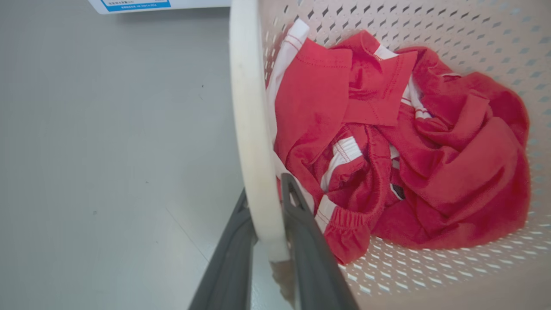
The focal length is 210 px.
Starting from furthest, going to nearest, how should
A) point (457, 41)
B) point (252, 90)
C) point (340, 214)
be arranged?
point (457, 41) → point (340, 214) → point (252, 90)

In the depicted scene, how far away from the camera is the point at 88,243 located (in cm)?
17.9

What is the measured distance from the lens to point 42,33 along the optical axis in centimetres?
18.3

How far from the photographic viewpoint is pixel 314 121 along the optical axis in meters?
0.179

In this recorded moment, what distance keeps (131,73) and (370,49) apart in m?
0.226

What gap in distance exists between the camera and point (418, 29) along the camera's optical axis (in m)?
0.197

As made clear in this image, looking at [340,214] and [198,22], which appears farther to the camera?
[198,22]

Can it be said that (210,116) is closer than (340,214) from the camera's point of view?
No

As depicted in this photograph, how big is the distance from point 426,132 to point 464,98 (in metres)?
0.044

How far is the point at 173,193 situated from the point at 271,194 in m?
0.152

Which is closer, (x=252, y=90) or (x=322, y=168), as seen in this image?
(x=252, y=90)

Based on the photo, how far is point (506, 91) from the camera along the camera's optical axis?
0.197 metres

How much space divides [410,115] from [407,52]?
0.066 meters

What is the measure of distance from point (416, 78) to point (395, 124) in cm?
7.1

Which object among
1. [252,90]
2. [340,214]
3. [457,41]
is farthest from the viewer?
[457,41]

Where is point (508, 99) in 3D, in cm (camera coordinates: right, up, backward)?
(23.4, 6.7, -19.9)

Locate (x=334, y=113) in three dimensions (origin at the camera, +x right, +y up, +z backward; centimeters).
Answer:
(5.0, 4.5, -17.9)

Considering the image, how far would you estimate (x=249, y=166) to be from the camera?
7.1 centimetres

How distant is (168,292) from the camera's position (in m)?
0.189

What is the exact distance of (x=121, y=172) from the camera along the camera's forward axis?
0.188 metres

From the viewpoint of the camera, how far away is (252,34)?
6.8cm

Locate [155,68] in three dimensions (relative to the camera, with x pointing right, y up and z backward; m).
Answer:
(-0.114, 0.093, -0.199)

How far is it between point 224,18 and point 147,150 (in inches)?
6.09
